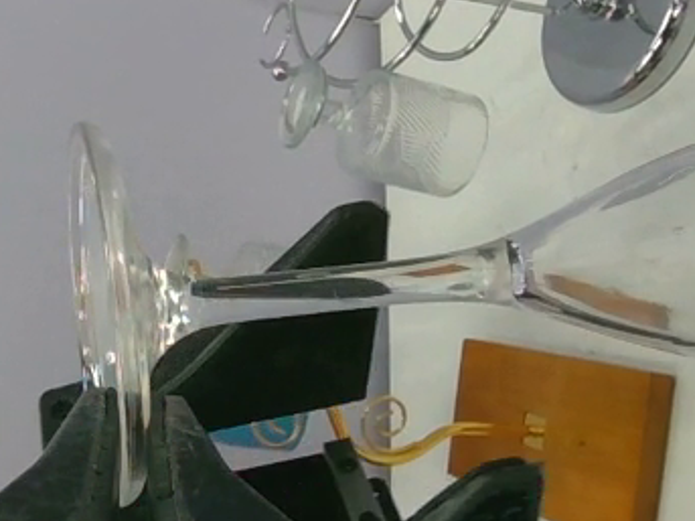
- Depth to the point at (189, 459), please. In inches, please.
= 4.2
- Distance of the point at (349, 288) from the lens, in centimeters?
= 17.5
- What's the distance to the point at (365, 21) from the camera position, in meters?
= 1.073
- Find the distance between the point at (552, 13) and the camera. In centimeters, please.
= 74.4
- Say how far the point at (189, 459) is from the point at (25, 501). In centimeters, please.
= 2.4
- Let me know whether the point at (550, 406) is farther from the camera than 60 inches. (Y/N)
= N
